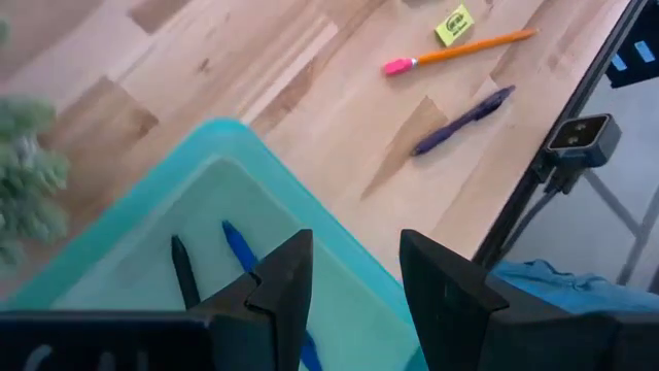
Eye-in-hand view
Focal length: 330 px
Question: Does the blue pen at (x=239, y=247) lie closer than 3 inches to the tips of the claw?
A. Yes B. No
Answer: B. No

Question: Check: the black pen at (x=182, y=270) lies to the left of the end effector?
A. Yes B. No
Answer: A. Yes

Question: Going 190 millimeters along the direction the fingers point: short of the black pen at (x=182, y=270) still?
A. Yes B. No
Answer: B. No

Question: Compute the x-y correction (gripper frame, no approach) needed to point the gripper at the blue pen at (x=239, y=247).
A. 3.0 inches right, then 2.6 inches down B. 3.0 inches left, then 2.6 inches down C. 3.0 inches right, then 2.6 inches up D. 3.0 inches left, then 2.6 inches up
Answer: B. 3.0 inches left, then 2.6 inches down

